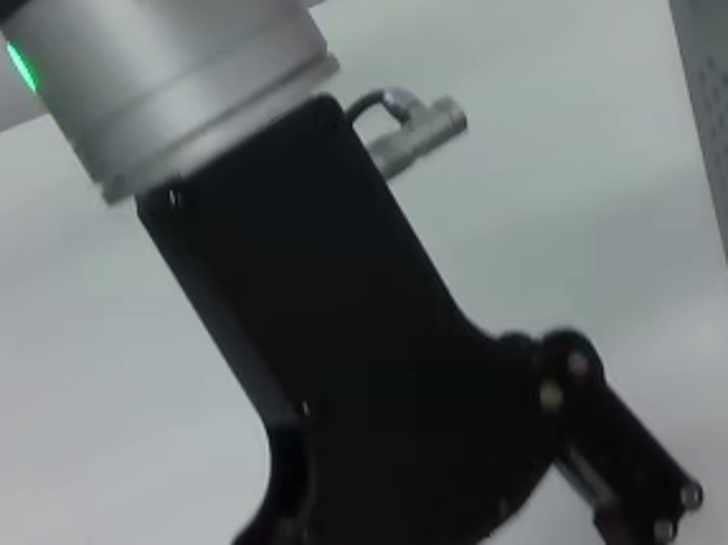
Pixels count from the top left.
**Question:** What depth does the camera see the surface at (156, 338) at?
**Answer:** The camera is 62.1cm from the surface at (156, 338).

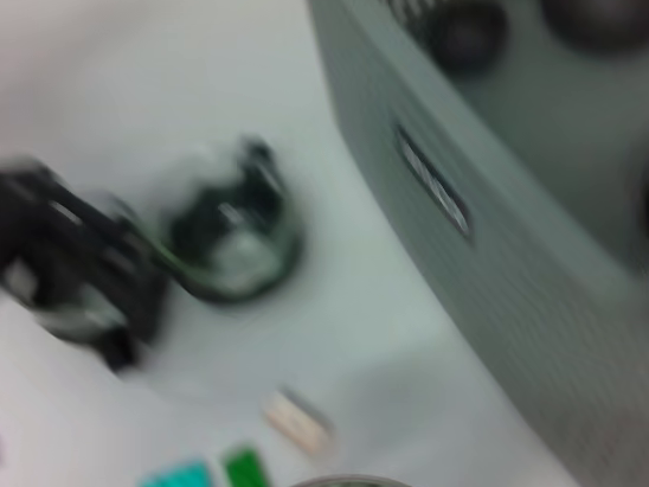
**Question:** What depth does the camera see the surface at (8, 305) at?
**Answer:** The camera is 41.2cm from the surface at (8, 305).

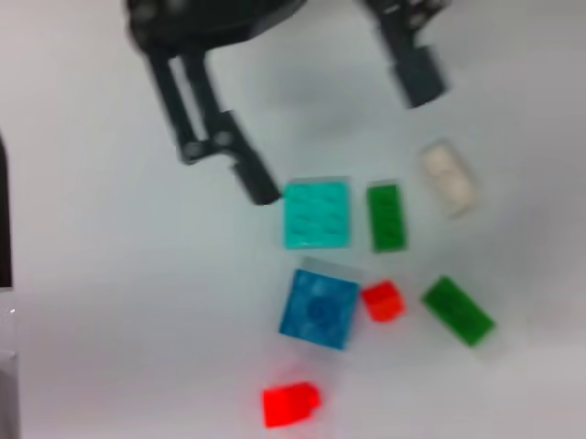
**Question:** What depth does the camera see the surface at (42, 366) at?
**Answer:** The camera is 27.2cm from the surface at (42, 366).

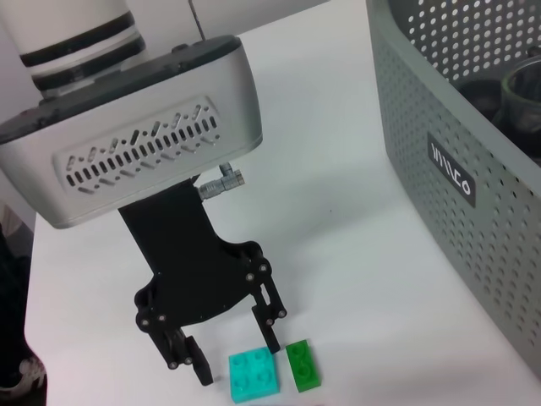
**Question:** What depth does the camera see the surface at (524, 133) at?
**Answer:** The camera is 35.9cm from the surface at (524, 133).

